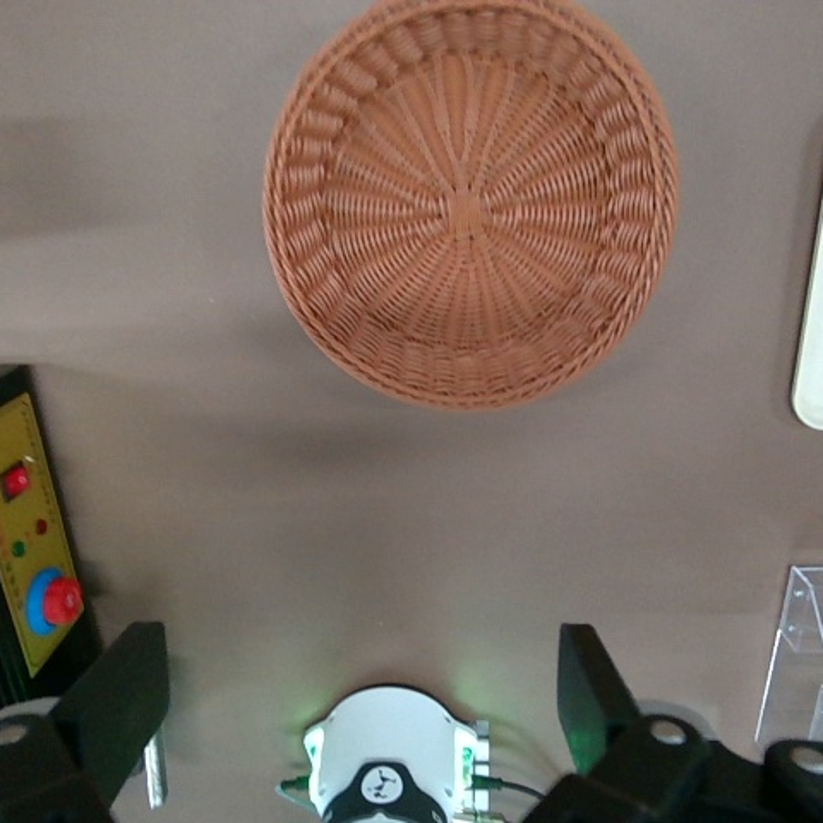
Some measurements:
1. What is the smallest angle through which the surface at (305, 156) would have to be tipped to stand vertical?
Approximately 31 degrees
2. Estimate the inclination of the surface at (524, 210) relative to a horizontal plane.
Approximately 2 degrees
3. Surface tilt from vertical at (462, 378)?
Approximately 35 degrees
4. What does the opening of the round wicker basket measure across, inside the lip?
Approximately 27.5 centimeters
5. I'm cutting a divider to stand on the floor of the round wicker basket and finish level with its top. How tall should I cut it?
Approximately 4.7 centimeters
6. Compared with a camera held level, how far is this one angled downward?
Approximately 69 degrees
